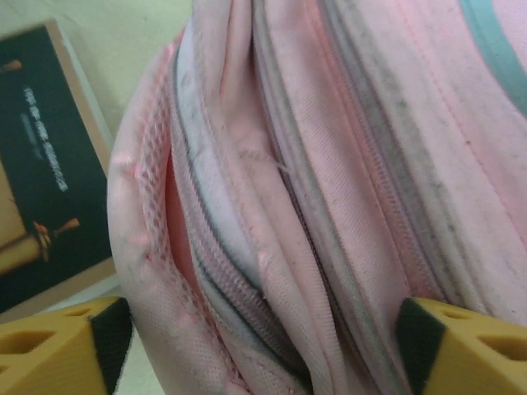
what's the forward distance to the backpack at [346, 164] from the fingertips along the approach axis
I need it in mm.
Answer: around 19 millimetres
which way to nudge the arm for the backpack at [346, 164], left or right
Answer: right
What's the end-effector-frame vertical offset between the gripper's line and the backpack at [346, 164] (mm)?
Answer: up by 41 millimetres
